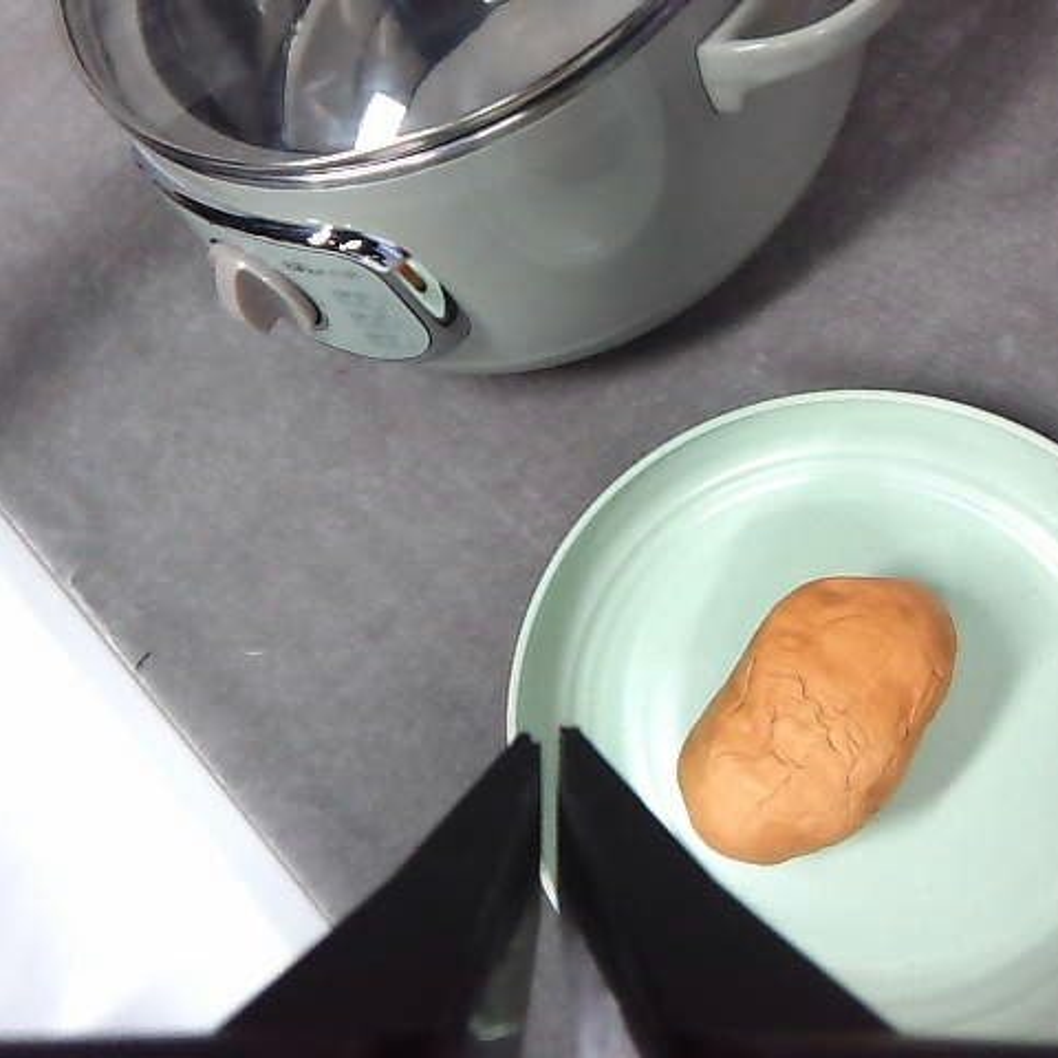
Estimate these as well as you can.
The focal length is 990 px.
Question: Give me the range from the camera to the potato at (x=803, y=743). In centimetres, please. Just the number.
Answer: 25.6

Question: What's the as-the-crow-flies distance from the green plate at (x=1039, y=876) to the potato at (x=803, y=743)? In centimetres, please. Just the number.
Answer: 8.3

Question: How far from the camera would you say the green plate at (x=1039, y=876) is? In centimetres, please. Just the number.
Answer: 27.6

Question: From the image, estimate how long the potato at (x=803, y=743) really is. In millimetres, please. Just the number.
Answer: 88

